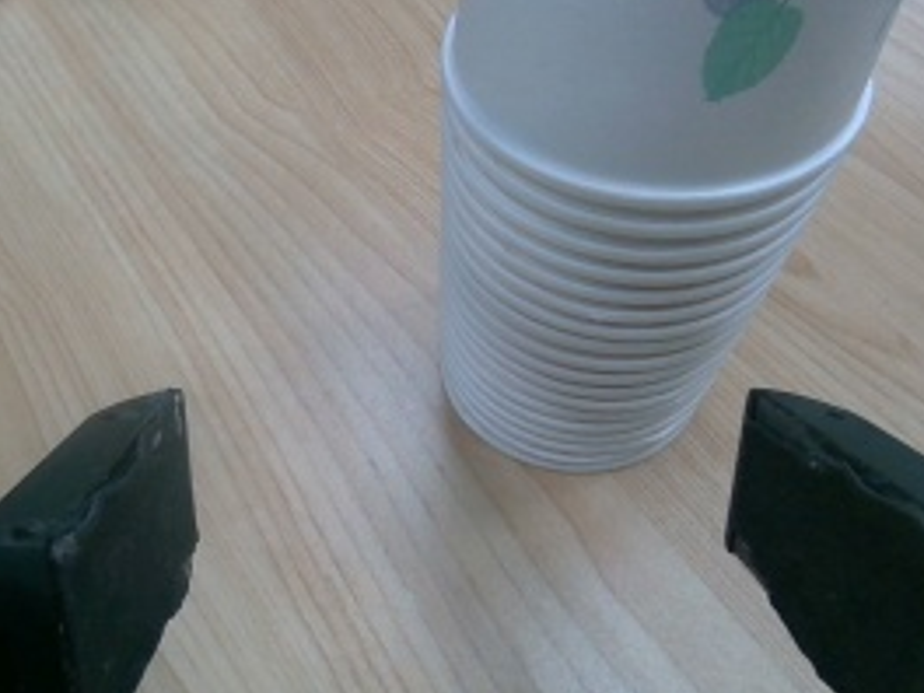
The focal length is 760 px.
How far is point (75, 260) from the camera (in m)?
0.241
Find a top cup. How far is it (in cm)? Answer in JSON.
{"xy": [673, 85], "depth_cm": 10.3}
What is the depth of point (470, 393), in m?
0.189
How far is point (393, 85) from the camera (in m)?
0.279
